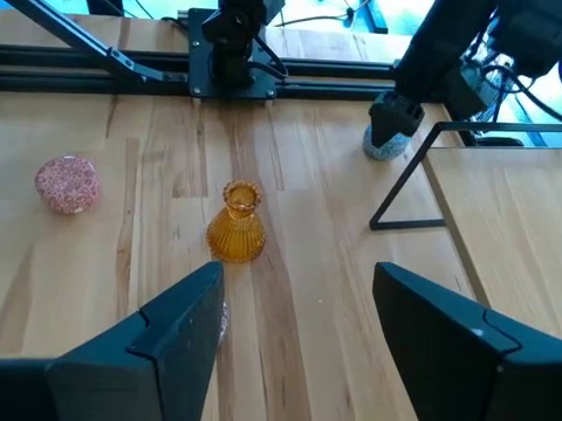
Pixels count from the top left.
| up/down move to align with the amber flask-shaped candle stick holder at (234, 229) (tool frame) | 4.3 in down |
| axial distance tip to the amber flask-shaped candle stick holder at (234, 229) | 11.2 in |
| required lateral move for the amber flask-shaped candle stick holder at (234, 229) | Left |
